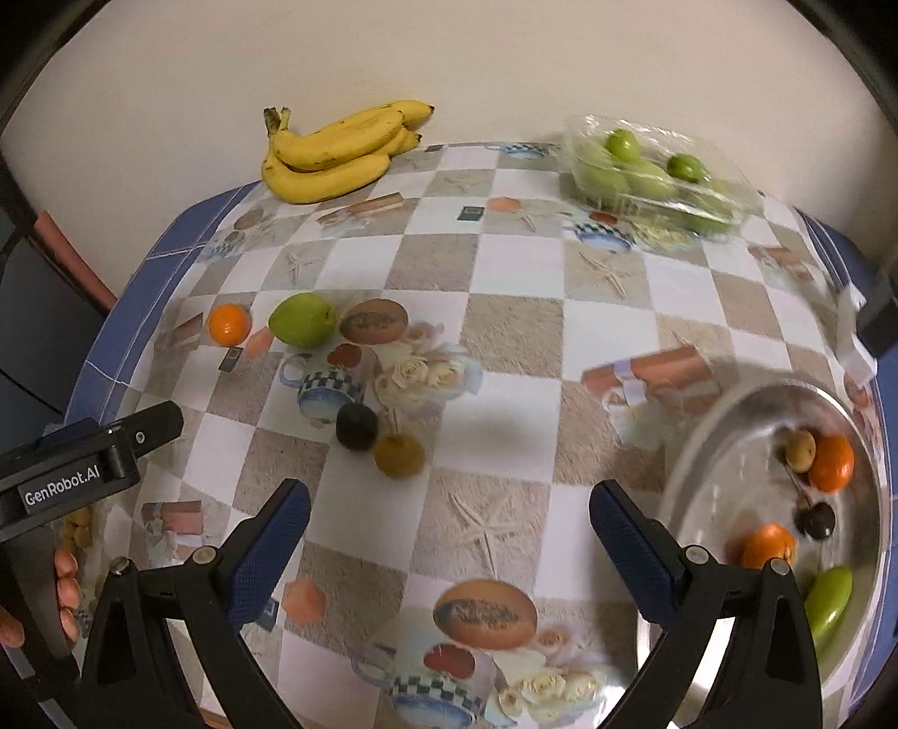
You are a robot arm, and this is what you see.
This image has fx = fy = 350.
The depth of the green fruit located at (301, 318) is 0.220 m.
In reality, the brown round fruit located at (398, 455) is 0.028 m wide.
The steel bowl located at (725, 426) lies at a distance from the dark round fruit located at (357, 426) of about 0.210 m.
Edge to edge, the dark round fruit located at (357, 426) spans 0.025 m.
